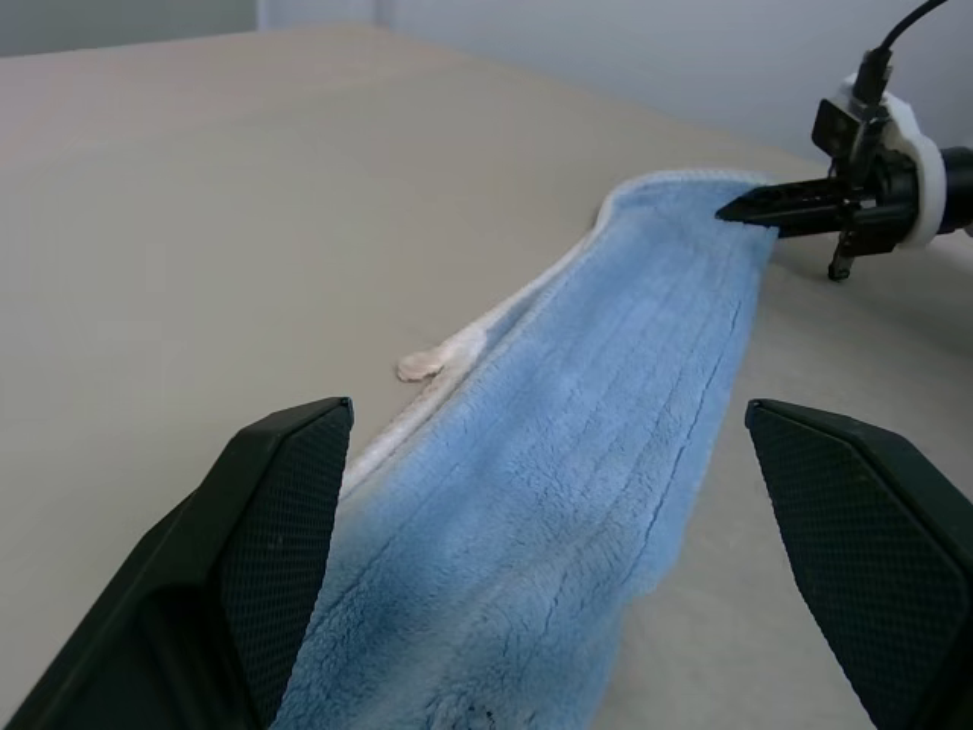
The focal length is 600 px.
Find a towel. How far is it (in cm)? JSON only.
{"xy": [491, 554], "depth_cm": 16.9}
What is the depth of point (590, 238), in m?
0.32
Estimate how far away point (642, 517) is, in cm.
18.8
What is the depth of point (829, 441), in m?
0.08
